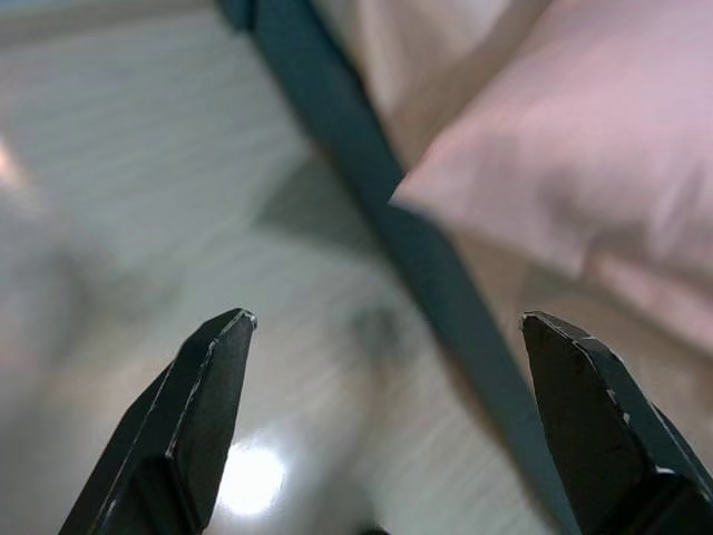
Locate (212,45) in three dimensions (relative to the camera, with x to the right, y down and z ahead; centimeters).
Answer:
(-29.9, -44.8, 91.5)

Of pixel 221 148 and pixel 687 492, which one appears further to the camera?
pixel 221 148

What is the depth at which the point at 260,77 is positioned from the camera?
36.16 inches

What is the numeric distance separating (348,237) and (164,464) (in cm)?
80.7

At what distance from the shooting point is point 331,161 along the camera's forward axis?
0.811 m

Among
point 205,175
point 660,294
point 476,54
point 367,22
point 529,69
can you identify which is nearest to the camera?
point 529,69

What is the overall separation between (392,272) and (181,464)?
811mm

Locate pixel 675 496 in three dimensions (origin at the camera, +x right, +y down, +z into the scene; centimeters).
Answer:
(4.5, 3.3, 6.5)

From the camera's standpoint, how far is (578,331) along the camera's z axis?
9.5 cm

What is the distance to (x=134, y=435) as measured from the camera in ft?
0.222

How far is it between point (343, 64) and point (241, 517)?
617mm

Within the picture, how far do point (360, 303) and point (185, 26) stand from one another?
0.659 metres

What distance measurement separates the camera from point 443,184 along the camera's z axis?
346 mm

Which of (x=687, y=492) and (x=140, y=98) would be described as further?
(x=140, y=98)

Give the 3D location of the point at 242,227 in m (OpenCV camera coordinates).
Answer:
(-0.210, -0.069, 0.814)

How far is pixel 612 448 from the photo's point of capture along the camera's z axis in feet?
0.243

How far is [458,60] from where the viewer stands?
1.462ft

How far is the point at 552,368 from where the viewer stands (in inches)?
3.82

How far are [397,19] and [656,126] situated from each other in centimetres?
31.1

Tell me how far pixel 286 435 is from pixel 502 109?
0.546 metres

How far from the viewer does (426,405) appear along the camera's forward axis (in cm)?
79.5

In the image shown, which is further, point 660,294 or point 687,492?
point 660,294

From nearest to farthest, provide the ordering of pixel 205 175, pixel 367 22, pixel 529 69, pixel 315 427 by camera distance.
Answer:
pixel 529 69, pixel 367 22, pixel 315 427, pixel 205 175
